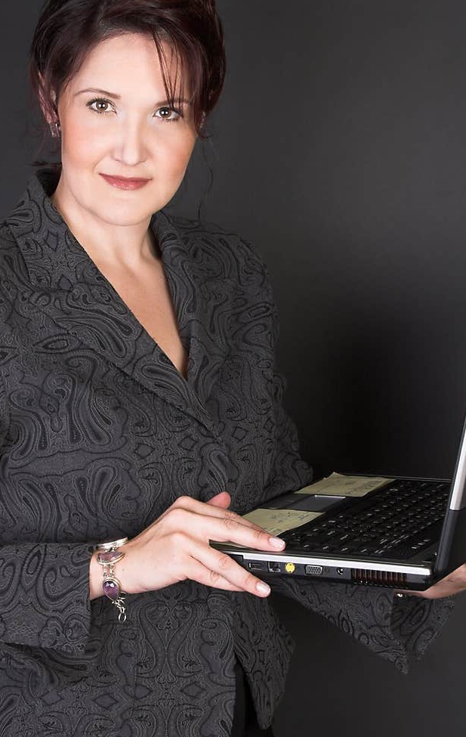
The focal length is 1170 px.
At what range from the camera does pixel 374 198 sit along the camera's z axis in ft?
8.34

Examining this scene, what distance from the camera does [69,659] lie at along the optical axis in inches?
63.0

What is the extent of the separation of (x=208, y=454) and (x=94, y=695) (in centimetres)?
37

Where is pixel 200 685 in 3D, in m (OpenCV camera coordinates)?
(-0.05, 0.45, 1.67)

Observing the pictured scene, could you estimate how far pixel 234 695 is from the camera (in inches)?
66.3

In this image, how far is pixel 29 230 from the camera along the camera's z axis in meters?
1.72

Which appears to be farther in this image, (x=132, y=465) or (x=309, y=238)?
(x=309, y=238)

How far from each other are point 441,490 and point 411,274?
0.86 meters

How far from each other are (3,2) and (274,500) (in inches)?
54.6

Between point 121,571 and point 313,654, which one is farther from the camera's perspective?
point 313,654

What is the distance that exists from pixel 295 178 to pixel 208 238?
56 cm

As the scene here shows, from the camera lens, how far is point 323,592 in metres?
1.87

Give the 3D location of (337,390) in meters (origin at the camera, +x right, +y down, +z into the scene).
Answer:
(0.23, 0.05, 2.61)

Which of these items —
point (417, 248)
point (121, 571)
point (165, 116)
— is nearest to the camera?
point (121, 571)

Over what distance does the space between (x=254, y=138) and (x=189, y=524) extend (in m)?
1.38

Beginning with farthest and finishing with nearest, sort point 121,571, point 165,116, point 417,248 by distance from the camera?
point 417,248
point 165,116
point 121,571

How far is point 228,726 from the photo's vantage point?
5.49ft

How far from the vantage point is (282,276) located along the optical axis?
261 cm

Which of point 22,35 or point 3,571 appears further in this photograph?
point 22,35

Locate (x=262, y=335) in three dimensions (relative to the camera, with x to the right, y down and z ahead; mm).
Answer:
(50, -55, 1978)

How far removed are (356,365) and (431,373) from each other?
17 cm

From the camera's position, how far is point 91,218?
180 cm

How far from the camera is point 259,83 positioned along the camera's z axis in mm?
2547
